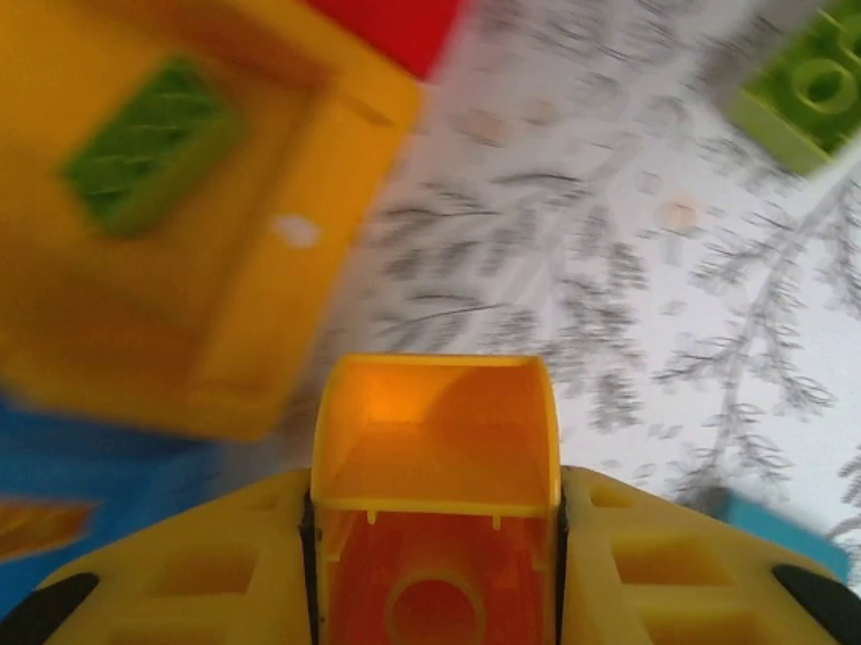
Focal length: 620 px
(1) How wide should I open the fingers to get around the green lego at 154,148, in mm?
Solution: About 35mm.
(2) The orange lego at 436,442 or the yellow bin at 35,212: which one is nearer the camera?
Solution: The orange lego.
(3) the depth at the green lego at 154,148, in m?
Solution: About 0.214m.
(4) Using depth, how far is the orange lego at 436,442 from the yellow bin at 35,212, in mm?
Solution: About 225mm.
